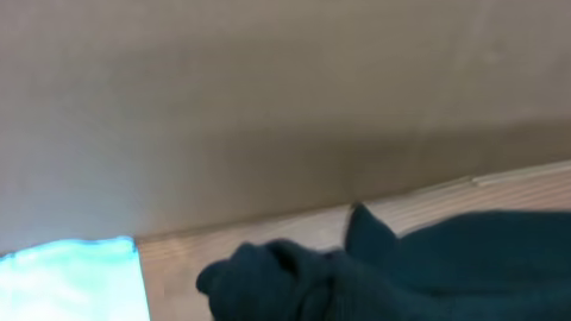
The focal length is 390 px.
### Quick one: depth of the cardboard wall seen at [253, 74], in meters? Use a full sentence.
From where the picture was taken, the cardboard wall seen at [253, 74] is about 0.312 m away.

### Distance from point [100, 278] to the cardboard wall seen at [253, 74], in meters? Use a full sentence.
The vector from the cardboard wall seen at [253, 74] to point [100, 278] has a length of 0.345 m.

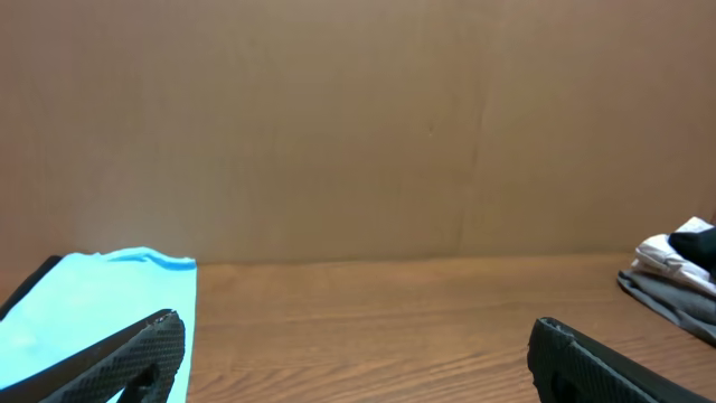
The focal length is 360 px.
### Quick one: depth of the blue tee seen at [101, 292], in meters? Use a full sentence.
From where the picture was taken, the blue tee seen at [101, 292] is about 0.511 m away.

### Distance from the blue tee seen at [101, 292] to point [222, 281], in meters? Use a full sentence.
The vector from point [222, 281] to the blue tee seen at [101, 292] has a length of 0.164 m.

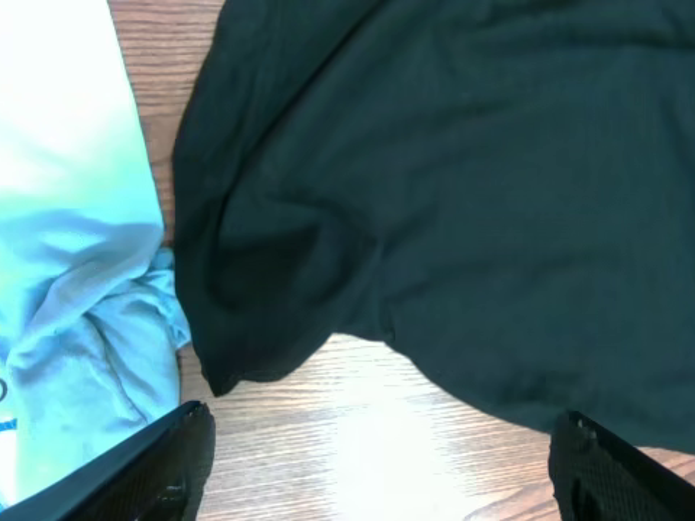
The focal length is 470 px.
### Quick one: depth of the sleeve seen at [259, 304], in meters? Use a full sentence.
From where the picture was taken, the sleeve seen at [259, 304] is about 0.292 m away.

### Distance from point [400, 400] to the sleeve seen at [259, 304], in meters? Use a full sentence.
The vector from the sleeve seen at [259, 304] to point [400, 400] has a length of 0.121 m.

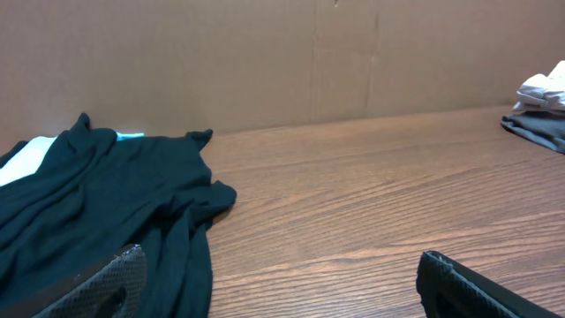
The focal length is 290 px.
### Quick one: depth of the brown cardboard wall seen at [264, 53], in meters? Use a full sentence.
From where the picture was taken, the brown cardboard wall seen at [264, 53] is about 0.564 m away.

### Distance from the brown cardboard wall seen at [264, 53] to the black T-shirt seen at [105, 203], in meters? Use a full sentence.
The vector from the black T-shirt seen at [105, 203] to the brown cardboard wall seen at [264, 53] has a length of 0.381 m.

